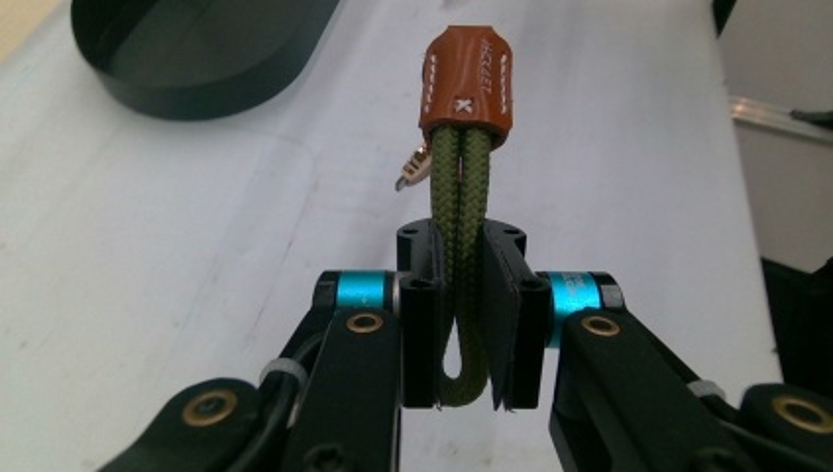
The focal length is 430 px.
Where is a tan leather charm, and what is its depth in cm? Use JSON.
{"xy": [466, 67], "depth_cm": 9.8}
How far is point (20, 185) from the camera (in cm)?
24.8
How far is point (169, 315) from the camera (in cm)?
21.3
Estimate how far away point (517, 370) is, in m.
0.072
